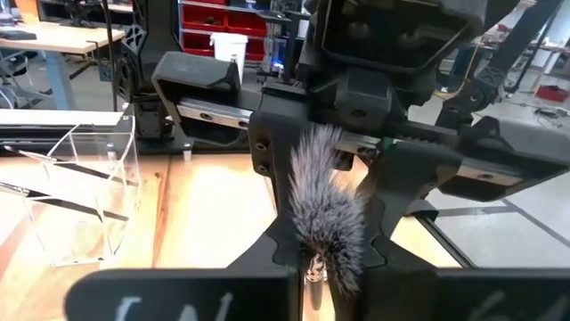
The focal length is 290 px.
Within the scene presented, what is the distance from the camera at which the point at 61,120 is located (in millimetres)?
493

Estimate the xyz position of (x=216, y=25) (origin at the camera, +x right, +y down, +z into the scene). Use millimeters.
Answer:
(-892, -1737, 3627)

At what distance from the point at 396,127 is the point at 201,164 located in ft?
1.21

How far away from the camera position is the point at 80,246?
0.29 metres

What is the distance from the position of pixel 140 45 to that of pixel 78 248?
9.75 inches

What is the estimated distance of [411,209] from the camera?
1.333ft

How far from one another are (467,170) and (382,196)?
4.8 cm

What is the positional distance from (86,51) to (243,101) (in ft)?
5.34

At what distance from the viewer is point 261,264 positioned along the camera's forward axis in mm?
60

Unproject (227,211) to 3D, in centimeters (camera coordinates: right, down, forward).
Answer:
(-7.5, 6.1, 36.2)

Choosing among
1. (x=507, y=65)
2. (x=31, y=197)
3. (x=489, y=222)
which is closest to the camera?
(x=31, y=197)

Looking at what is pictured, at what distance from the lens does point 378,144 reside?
0.13 meters

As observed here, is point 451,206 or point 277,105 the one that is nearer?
point 277,105

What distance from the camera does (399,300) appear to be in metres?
0.05

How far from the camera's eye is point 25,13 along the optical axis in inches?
59.80

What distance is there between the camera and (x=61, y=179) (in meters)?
0.37

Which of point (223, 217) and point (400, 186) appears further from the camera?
point (223, 217)

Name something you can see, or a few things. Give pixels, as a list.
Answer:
- ferrule [313,267]
